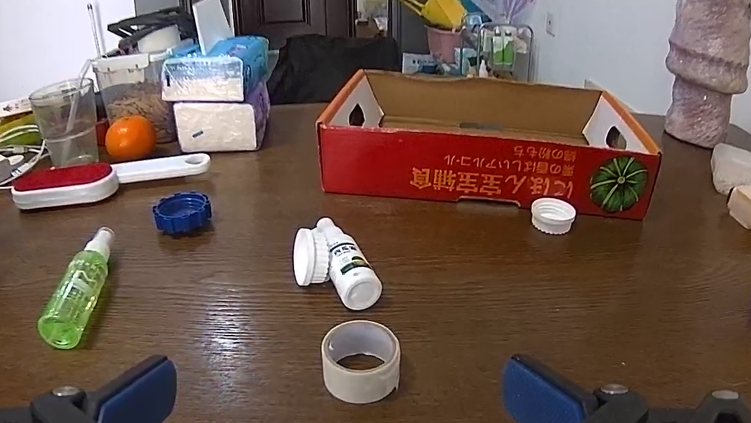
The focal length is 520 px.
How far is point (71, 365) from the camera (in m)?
0.307
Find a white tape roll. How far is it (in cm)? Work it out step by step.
Pixel: (356, 338)
Opposite edges: (322, 362), (400, 362)
Size in the image = 400 - 322 = 78 px
Real size ≈ 4.3 cm
Distance = focal length · real size / size in the image = 520 · 4.3 / 78 = 28.7 cm
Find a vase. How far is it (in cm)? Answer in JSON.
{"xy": [708, 61], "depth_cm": 56.1}
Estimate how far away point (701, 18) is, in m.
0.545
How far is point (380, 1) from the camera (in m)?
4.302
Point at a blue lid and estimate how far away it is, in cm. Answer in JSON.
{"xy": [181, 213], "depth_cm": 46.6}
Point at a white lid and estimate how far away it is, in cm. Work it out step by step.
Pixel: (310, 247)
Opposite edges: (311, 230), (311, 284)
Size in the image = 284 - 230 = 54 px
Real size ≈ 3.9 cm
Distance = focal length · real size / size in the image = 520 · 3.9 / 54 = 37.6 cm
